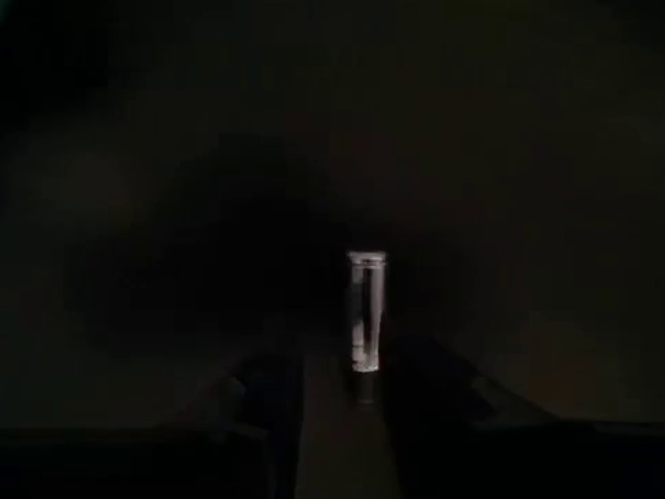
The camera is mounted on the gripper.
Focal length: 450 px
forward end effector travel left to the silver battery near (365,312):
1 inch
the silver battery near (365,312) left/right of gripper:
Right
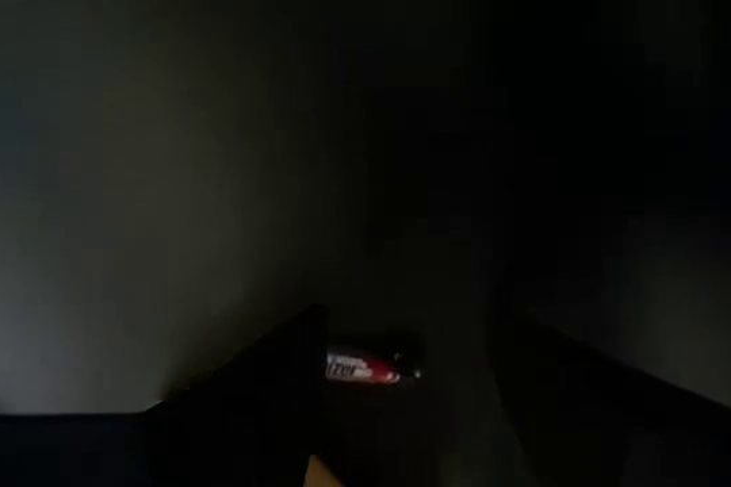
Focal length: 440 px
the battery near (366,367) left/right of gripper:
Left
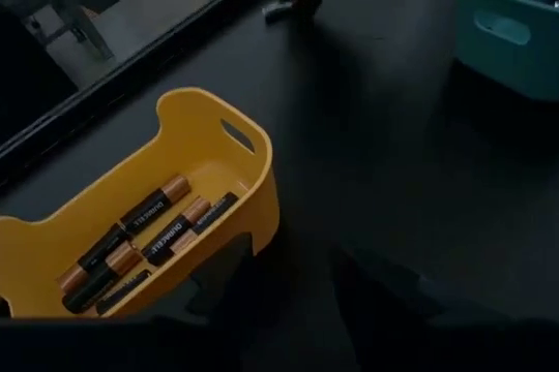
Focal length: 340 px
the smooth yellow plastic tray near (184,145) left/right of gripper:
Left
